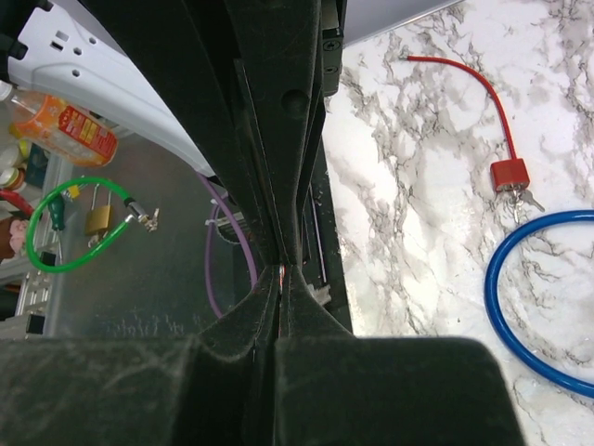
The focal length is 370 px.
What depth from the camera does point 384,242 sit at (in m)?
0.44

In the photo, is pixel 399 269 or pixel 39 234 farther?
pixel 39 234

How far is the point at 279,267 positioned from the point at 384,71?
0.48 meters

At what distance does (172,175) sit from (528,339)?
561 mm

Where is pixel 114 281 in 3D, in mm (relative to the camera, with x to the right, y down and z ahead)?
(-303, 92, 594)

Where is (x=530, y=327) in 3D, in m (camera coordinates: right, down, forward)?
(0.228, 0.101, 0.355)

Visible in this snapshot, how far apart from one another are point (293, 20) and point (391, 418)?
0.08 meters

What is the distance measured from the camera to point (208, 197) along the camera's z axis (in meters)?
0.58

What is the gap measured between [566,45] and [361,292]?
0.40 m

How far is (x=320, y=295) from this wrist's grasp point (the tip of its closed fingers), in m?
0.31

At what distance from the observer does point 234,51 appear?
0.10m

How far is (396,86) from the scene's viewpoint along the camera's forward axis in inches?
20.45

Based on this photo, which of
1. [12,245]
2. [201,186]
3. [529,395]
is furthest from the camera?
[12,245]

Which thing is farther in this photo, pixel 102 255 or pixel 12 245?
pixel 12 245

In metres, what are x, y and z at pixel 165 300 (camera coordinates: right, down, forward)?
(-0.199, 0.112, 0.540)

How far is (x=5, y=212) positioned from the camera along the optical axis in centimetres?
70.4

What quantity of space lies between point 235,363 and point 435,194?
43.8 cm

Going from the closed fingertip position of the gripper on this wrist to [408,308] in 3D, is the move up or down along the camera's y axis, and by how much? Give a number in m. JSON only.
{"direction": "down", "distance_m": 0.074}

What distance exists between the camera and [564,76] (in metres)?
0.43

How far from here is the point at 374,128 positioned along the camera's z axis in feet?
1.67

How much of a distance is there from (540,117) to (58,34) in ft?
1.63

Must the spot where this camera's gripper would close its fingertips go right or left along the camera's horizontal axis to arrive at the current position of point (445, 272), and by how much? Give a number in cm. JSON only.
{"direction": "right", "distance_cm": 16.9}

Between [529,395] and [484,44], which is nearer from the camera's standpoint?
[529,395]

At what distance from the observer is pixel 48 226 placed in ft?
2.30

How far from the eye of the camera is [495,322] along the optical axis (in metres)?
0.36

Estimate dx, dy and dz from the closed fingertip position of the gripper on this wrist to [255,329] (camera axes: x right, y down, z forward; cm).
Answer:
(-0.4, 0.4, -6.6)

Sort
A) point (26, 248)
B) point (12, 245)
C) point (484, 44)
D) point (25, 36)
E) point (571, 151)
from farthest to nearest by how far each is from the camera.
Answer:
point (12, 245), point (26, 248), point (484, 44), point (571, 151), point (25, 36)
